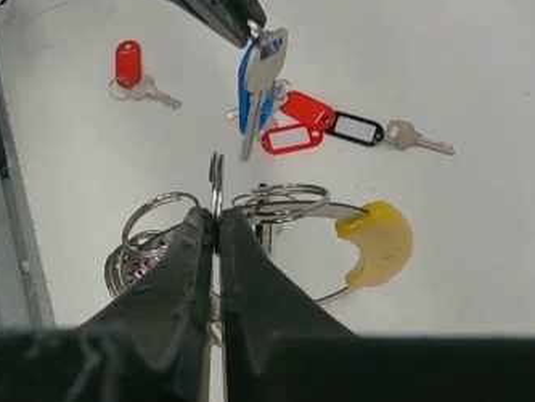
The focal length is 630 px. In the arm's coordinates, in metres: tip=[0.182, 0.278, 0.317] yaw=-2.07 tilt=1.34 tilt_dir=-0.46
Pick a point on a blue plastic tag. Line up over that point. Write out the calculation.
Blue plastic tag: pixel (246, 79)
Where the gripper would land: (284, 371)
Offset right in the picture ≈ 0.002 m
Offset up in the picture ≈ 0.067 m
Picture right, in the arm's axes = (cos(yaw), sin(yaw)) = (cos(-2.07), sin(-2.07)) = (-0.479, -0.878)
Picture up, in the arm's axes = (-sin(yaw), cos(yaw)) = (0.878, -0.479)
Move = offset right × picture right + offset up × picture up = 0.002 × (-0.479, -0.878) + 0.067 × (0.878, -0.479) = (0.058, -0.034) m
Goal = tip + move = (0.182, 0.278) + (0.058, -0.034) = (0.240, 0.244) m
Length of the move = √(0.058² + (-0.034)²) = 0.067 m
Lined up already (within 0.02 m)? 0.067 ≥ 0.02, so no
